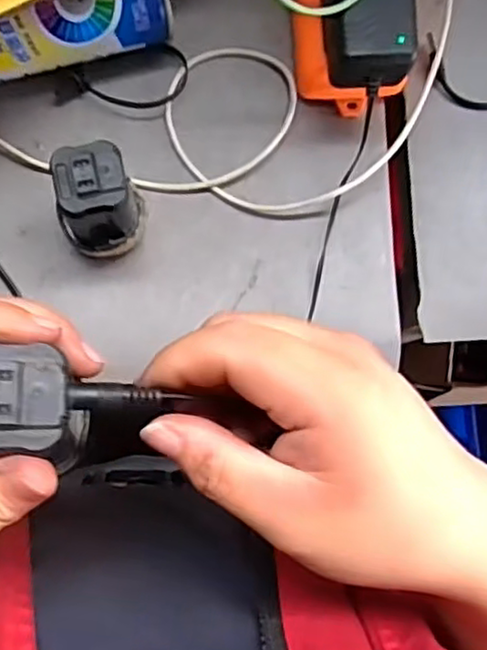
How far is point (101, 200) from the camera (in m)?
0.378
